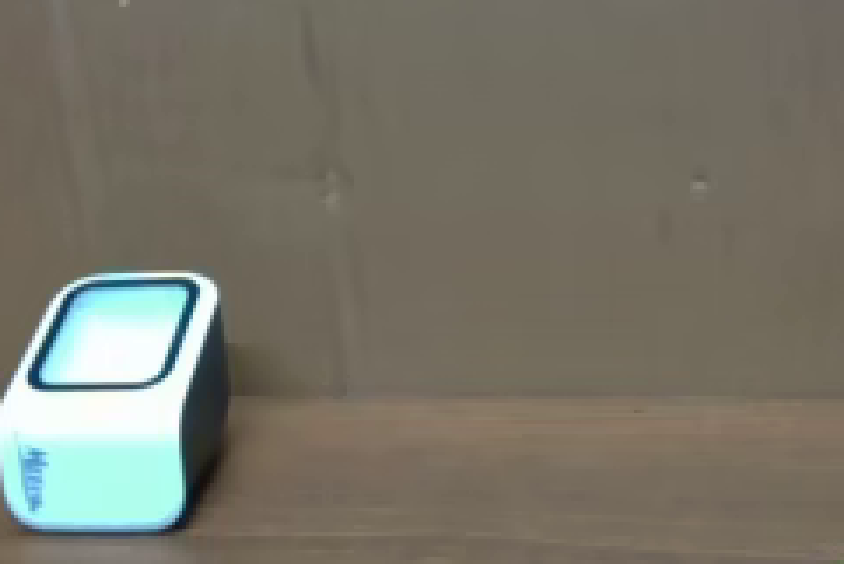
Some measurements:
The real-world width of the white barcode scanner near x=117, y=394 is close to 11cm.
